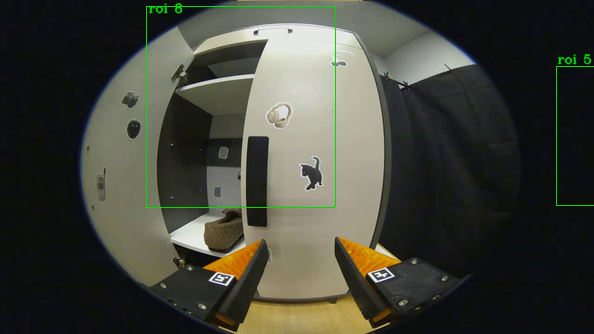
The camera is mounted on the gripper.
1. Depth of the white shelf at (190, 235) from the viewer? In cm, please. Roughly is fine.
29 centimeters
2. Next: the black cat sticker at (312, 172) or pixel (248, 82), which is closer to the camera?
the black cat sticker at (312, 172)
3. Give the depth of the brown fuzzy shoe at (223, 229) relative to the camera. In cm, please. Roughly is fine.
25 centimeters
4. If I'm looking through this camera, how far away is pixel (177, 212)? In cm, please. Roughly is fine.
34 centimeters
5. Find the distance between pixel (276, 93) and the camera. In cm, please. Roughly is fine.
22 centimeters
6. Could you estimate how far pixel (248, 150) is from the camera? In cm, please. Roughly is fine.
19 centimeters
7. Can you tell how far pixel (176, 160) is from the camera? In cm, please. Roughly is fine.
34 centimeters
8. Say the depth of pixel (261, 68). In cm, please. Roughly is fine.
22 centimeters
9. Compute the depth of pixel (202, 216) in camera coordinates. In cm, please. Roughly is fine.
46 centimeters
